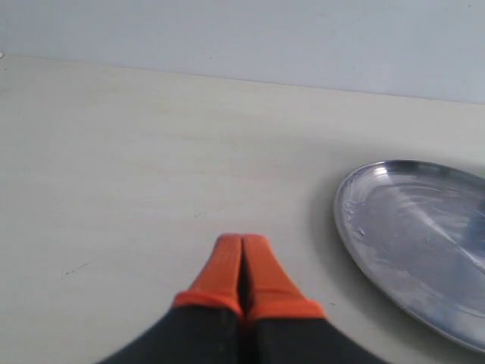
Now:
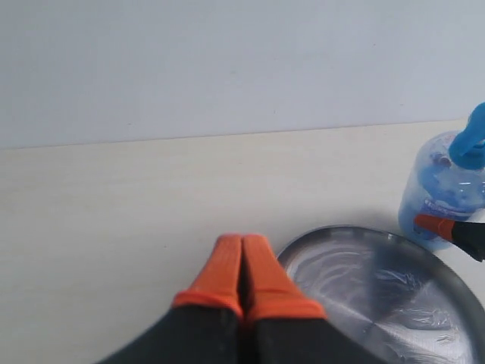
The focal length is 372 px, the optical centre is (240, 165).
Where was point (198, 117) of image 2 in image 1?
[275, 63]
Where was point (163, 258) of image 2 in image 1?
[231, 161]
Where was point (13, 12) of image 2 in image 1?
out of view
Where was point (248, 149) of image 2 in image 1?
[320, 102]
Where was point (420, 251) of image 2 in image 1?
out of view
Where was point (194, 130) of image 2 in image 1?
[268, 78]
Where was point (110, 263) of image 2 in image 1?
[180, 156]
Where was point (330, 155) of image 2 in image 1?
[406, 118]
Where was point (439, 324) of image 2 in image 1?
out of view
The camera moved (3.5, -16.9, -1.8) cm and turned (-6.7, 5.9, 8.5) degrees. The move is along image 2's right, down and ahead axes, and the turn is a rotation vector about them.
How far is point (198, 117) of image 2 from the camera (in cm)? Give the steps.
In image 1: (275, 63)
Lens distortion: small
Without the rotation = (275, 63) rotated by (6.7, -5.9, -8.5) degrees = (218, 13)
Shift in y = 13 − 117 = -104 px
Pixels from centre = 13 − 165 = -152 px
Depth = (focal length × move down − pixels from centre × move ahead) ÷ shift = (372 × (-16.9) − (-152) × (-1.8)) ÷ (-104) = (-6286.8 − 273.6) ÷ (-104) = -6560.4 ÷ (-104) = 63.1 cm
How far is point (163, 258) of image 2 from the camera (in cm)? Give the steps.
In image 1: (231, 161)
Lens distortion: small
Without the rotation = (231, 161) rotated by (6.7, -5.9, -8.5) degrees = (189, 121)
Shift in y = 121 − 258 = -137 px
Pixels from centre = 121 − 165 = -44 px
Depth = (focal length × move down − pixels from centre × move ahead) ÷ shift = (372 × (-16.9) − (-44) × (-1.8)) ÷ (-137) = (-6286.8 − 79.2) ÷ (-137) = -6366 ÷ (-137) = 46.5 cm
